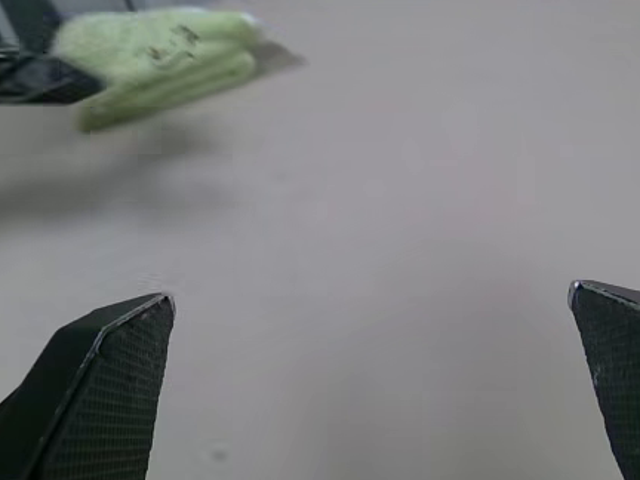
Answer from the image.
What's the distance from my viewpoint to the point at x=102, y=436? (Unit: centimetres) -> I'd estimate 7.0cm.
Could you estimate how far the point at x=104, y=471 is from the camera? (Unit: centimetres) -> The depth is 7.0cm.
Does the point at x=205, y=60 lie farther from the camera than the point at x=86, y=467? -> yes
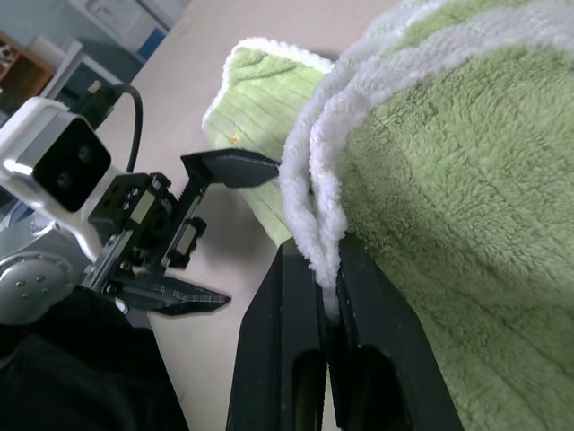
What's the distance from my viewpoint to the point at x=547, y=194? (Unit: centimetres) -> I'd estimate 8.1cm.
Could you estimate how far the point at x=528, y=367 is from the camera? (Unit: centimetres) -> The depth is 7.7cm.
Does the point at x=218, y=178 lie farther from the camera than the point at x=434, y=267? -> yes
